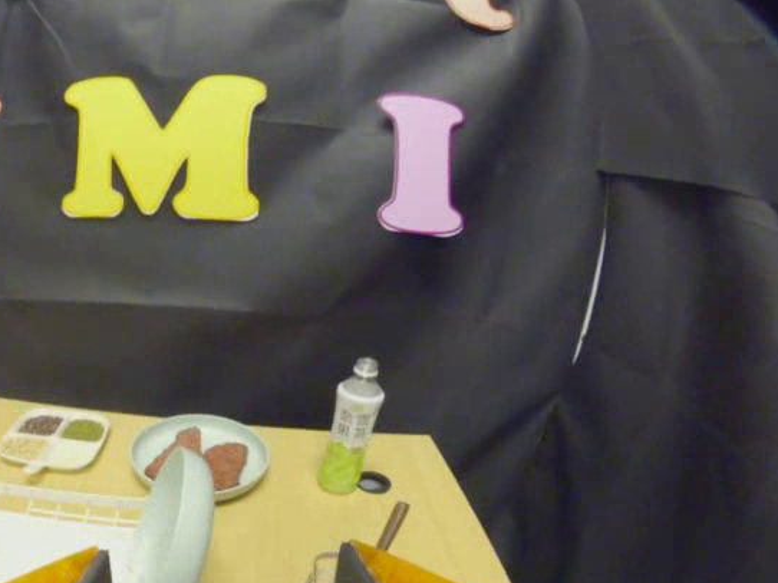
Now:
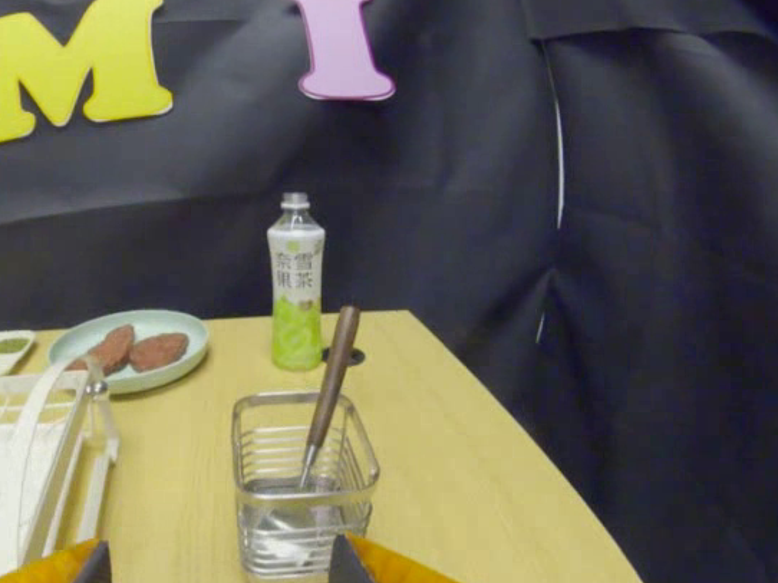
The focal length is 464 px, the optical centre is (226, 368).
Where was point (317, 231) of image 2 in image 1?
[379, 397]
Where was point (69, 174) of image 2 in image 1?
[148, 266]
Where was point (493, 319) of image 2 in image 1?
[495, 437]
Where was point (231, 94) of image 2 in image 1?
[314, 212]
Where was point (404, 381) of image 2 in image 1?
[417, 508]
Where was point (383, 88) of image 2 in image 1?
[453, 225]
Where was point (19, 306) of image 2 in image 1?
[82, 380]
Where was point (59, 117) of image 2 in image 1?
[148, 204]
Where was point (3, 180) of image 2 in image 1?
[83, 257]
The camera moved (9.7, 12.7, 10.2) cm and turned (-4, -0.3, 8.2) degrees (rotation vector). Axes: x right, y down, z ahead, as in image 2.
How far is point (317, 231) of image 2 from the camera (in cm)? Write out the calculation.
In image 1: (379, 397)
Lens distortion: too large to triangulate
Estimated depth: about 44.4 cm
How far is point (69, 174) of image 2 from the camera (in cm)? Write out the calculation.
In image 1: (148, 266)
Lens distortion: too large to triangulate
Estimated depth: about 65.4 cm
